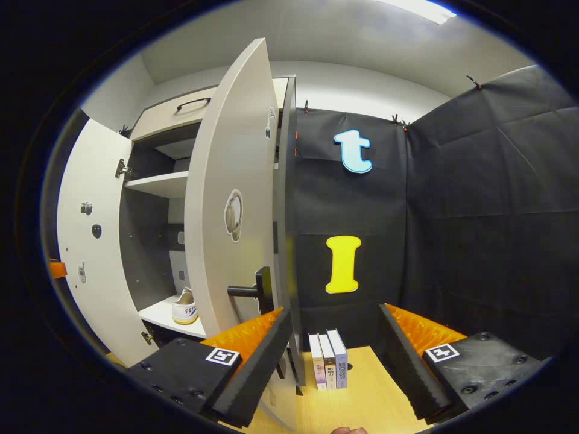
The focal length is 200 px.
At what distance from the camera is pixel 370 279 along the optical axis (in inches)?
35.64

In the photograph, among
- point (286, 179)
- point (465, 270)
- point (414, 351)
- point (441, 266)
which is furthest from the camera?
point (441, 266)

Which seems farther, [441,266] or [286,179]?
[441,266]

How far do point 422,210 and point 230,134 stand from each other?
0.953m

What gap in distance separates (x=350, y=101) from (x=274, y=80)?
961mm

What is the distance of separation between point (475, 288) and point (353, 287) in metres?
0.609

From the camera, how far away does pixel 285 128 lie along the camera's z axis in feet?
1.274

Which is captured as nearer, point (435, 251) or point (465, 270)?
point (465, 270)

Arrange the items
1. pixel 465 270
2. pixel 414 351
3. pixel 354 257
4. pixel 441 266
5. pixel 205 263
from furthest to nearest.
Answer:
1. pixel 354 257
2. pixel 441 266
3. pixel 465 270
4. pixel 205 263
5. pixel 414 351

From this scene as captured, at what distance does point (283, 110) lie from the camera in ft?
1.301

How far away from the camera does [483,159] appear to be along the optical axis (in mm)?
413

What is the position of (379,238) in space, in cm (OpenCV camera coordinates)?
(46.2, 12.7, 92.3)

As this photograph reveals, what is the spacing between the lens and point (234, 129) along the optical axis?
21.8 cm

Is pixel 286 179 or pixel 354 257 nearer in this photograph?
pixel 286 179

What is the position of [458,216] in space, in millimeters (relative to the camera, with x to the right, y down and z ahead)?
(676, -9, 564)

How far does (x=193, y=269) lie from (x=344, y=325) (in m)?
1.012

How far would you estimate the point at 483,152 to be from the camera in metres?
0.406

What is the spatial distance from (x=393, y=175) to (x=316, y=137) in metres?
0.489

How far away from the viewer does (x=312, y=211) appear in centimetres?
93.1

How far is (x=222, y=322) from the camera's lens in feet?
0.554

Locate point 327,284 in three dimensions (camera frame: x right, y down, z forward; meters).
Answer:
(0.181, 0.384, 0.905)

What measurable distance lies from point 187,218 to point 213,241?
37mm

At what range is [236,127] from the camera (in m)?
0.224
